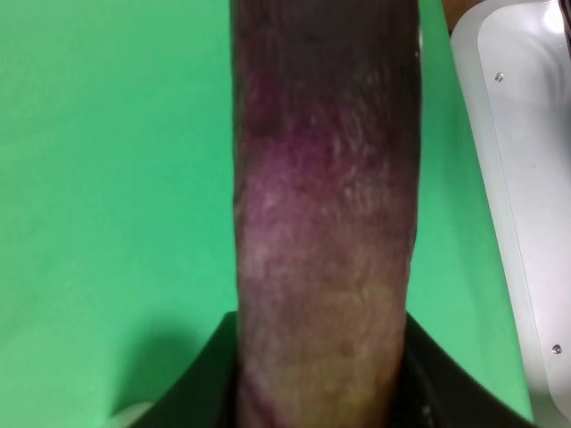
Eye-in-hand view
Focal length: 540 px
Prompt: How far are point (92, 385) and the eggplant at (326, 223) from each other in centimeters? Just the number.
Response: 35

Prompt: How far are point (462, 57) and point (338, 350) from each other in centimeters? Just the number.
Response: 55

Prompt: How far are point (358, 173) and point (523, 239) from each other in centimeters? Just the number.
Response: 52

Prompt: How far are point (222, 38) and point (207, 94) from each other in centimeters? Just the number.
Response: 4

Prompt: Out of point (358, 173) and point (92, 385), which one is the farther away?
Response: point (92, 385)

